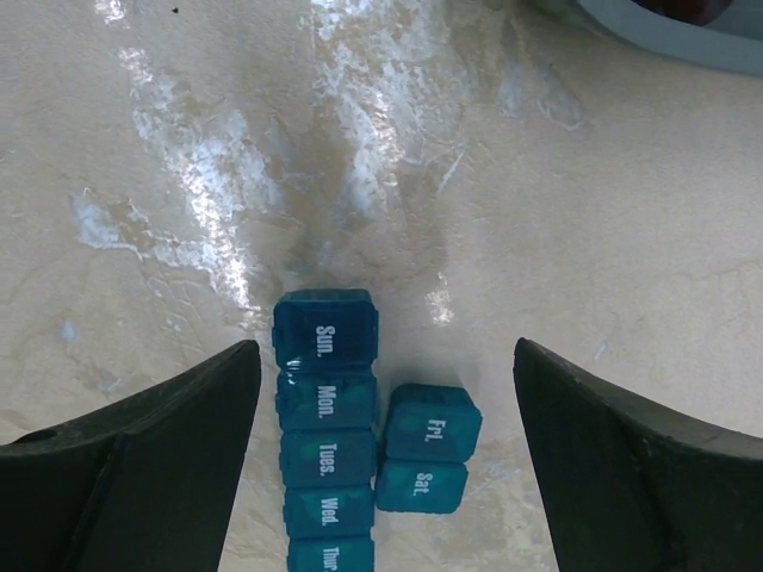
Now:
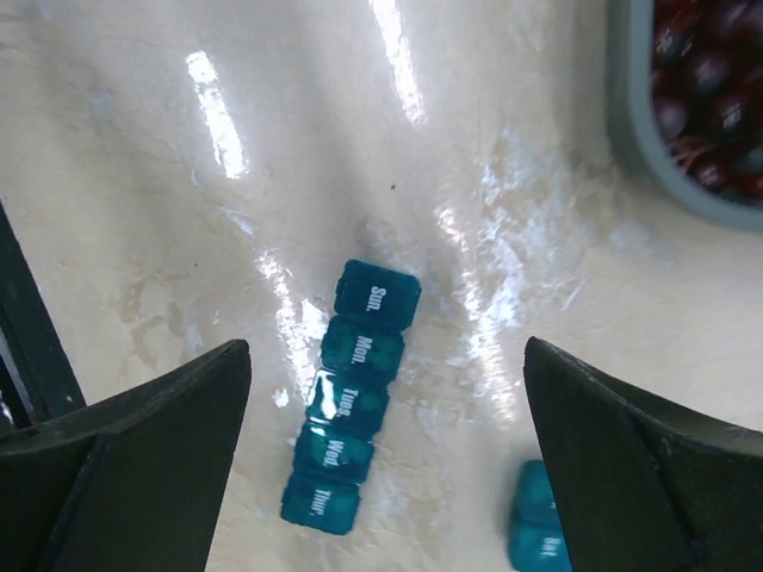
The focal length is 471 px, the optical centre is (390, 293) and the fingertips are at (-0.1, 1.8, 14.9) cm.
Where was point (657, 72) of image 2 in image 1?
out of view
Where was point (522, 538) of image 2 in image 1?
[392, 476]
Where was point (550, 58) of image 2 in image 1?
out of view
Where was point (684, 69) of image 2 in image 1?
out of view
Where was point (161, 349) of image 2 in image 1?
out of view
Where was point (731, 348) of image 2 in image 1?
[644, 237]
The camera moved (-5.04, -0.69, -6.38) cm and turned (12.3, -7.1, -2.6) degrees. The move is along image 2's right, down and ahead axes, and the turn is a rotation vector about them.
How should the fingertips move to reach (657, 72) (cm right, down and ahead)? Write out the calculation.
Match in image 1: out of view, so can't triangulate
Depth ≈ 20.0 cm
Right of the camera ≈ 11.5 cm
Down from the camera ≈ -9.5 cm
Offset = (right, down, depth) - fingertips = (11.5, -9.5, 20.0) - (-0.1, 1.8, 14.9) = (11.6, -11.3, 5.1) cm
If I closed now, would that point be between the fingertips? no
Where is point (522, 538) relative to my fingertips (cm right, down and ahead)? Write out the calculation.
Match in image 1: (392, 476)
Lens distortion: small
With the camera's turn undone = (392, 476) rotated by (-12.3, 7.1, 2.6) degrees = (443, 609)
Disparity in x = 443 - 522 = -79 px
Pixels from centre = 443 - 390 = 53 px
Depth = (focal length · move right - pixels from centre · move ahead) / disparity = (471 · (-5.04) - 53 · (-6.38)) / (-79) = (-2373.84 - (-338.14)) / (-79) = -2035.7 / (-79) = 25.8 cm
Right of the camera ≈ 7.3 cm
Down from the camera ≈ 13.6 cm
Offset = (right, down, depth) - fingertips = (7.3, 13.6, 25.8) - (-0.1, 1.8, 14.9) = (7.4, 11.8, 10.9) cm
If I closed now, would that point be between the fingertips? no
